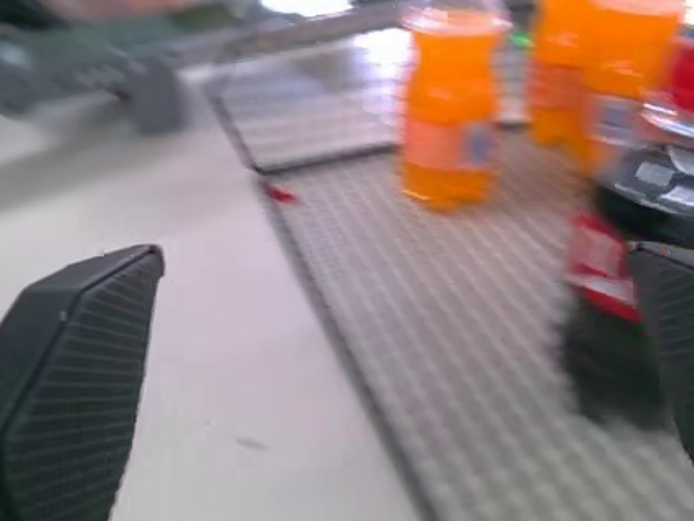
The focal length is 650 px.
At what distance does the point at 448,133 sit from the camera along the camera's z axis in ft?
1.279

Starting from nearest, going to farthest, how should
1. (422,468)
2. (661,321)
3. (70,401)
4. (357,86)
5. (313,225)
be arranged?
(70,401) < (661,321) < (422,468) < (313,225) < (357,86)

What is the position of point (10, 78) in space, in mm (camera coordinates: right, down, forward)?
(-240, -130, 452)

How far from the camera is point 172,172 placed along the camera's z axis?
461mm

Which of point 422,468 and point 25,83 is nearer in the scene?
point 422,468

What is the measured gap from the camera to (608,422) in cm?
28.0

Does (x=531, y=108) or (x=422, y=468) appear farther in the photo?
(x=531, y=108)

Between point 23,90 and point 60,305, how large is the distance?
45.4 centimetres

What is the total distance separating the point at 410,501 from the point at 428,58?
24.2cm

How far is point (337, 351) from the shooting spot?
1.044 ft

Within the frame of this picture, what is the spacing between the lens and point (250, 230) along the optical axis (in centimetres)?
39.9

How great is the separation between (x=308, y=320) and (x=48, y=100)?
0.923 ft

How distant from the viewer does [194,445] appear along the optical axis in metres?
0.277

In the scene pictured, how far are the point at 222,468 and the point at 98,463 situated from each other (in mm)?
204

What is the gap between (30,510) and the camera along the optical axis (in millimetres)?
61

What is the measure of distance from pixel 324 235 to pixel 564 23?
208 millimetres

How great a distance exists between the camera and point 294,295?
35.1 cm

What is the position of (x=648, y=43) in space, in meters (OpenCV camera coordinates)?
(0.180, -0.130, 0.387)

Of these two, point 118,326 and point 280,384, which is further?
point 280,384

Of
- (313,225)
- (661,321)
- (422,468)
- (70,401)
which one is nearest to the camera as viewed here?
(70,401)

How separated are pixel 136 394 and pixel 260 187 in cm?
35.9

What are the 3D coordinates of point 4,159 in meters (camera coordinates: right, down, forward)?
(-0.263, -0.077, 0.489)

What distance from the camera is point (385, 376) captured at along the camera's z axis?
0.305 meters
